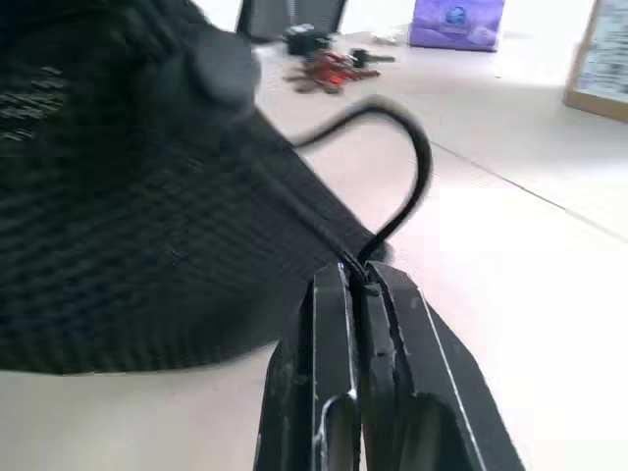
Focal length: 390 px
* **pixel <471, 165> vs pixel <340, 66> nearer:** Pixel <471, 165>
* **sensor-to-pixel <612, 26> distance:** 30.4 cm
* **distance from pixel <612, 26> to pixel <467, 169>:** 19.3 cm
